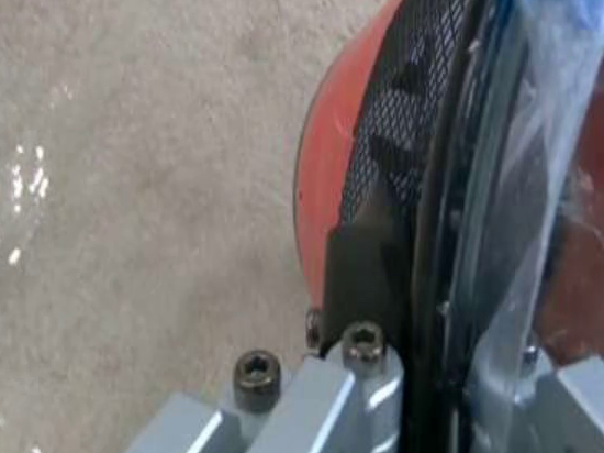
In the comparison between pixel <7, 183> and pixel <390, 157>, the closer to the camera is pixel <390, 157>.
In camera coordinates, pixel <378, 196> has a depth of 13.0 centimetres.
Going straight from pixel <7, 183> to pixel <222, 46> covers 19.0 centimetres.
The distance from the camera to pixel <136, 233> is 45.4 centimetres.
From the look of it, pixel <178, 1> is 46.3 centimetres from the camera.
Measured point to point, pixel <217, 105> and pixel <390, 157> are 34.7 centimetres apart.
Along the camera's viewing axis, pixel <217, 105> is 46.1 centimetres out.
